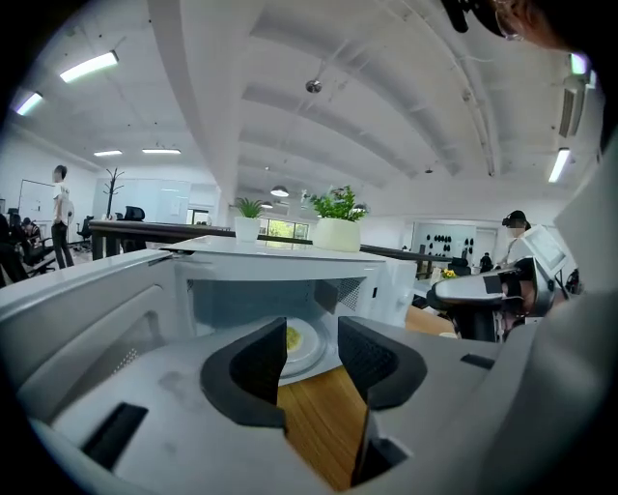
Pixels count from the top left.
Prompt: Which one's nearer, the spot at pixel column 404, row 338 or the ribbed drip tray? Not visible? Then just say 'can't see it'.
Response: can't see it

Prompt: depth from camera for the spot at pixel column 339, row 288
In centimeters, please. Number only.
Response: 32.6

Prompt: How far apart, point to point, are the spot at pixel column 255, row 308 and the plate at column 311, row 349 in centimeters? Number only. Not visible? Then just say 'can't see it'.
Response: 21.4

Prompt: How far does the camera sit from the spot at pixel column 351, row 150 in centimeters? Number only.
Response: 337.6

